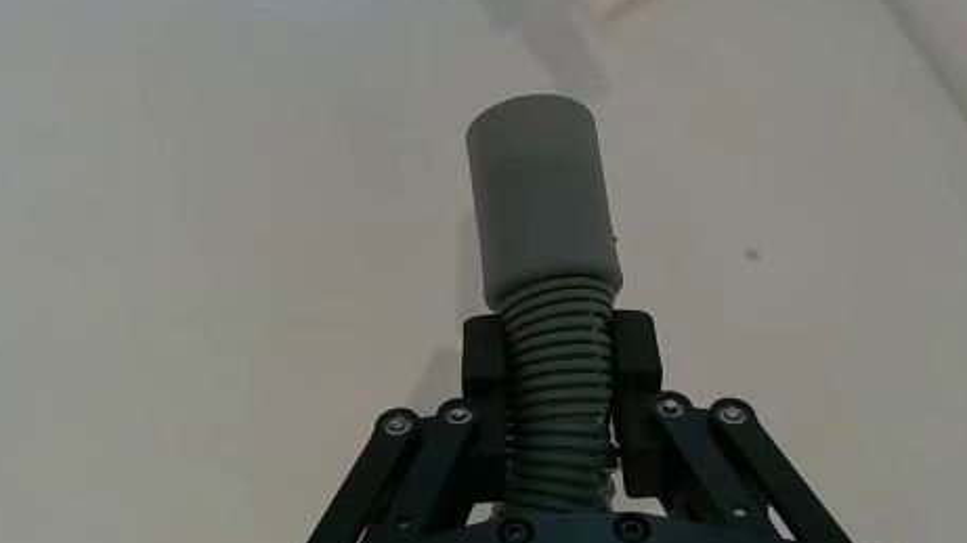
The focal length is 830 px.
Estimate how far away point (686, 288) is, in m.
0.289
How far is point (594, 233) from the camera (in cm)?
16.8
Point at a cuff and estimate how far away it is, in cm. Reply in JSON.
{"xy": [538, 189], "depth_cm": 16.9}
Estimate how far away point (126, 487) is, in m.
0.234
